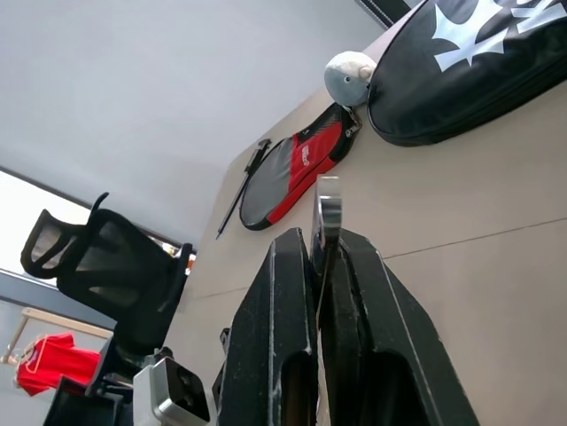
What's the z-distance of the point at (522, 45) from the camera? A rough figure will do. Spell it out. two hundred forty-five millimetres
Report the depth value at the point at (352, 302). A rough figure will do. Spell it out. sixty-six millimetres
What distance separates the point at (381, 280) from the point at (542, 97)? A rough figure will do. Spell it out. two hundred sixty-eight millimetres
How far is the point at (229, 173) from me, looking through this camera? A rough figure will do. Spell it out. eight hundred thirty-one millimetres
Can you see whether the point at (542, 97) or the point at (247, 233) is farther from the camera? the point at (247, 233)
Which of these is closer to the viewer: the point at (381, 280) or the point at (427, 130)? the point at (381, 280)
